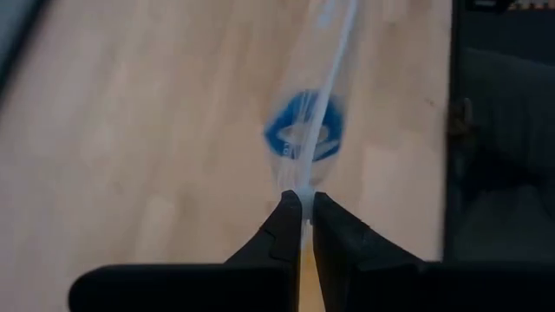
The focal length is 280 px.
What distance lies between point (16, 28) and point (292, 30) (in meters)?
0.484

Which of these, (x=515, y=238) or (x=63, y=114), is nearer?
(x=515, y=238)

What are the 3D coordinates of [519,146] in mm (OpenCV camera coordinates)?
(381, -20, 441)

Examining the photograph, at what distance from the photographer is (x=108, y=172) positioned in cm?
43.5

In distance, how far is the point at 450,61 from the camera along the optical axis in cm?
48.3

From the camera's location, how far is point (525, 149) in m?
0.439

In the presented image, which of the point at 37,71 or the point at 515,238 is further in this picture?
the point at 37,71

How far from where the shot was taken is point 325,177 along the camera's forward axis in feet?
1.412

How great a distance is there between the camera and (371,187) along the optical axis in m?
0.425

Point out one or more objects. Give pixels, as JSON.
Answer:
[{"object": "clear plastic bag", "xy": [316, 96]}, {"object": "roll", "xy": [303, 130]}]

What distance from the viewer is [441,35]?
0.497 meters

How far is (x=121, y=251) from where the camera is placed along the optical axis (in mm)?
403

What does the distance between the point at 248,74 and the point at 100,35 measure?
0.930ft

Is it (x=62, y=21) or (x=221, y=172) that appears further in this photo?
(x=62, y=21)

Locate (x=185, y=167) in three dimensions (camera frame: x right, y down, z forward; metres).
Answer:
(-0.147, 0.014, 0.436)

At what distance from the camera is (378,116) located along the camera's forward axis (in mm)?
457

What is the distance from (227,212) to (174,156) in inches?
4.88

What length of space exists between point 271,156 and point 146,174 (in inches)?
7.71
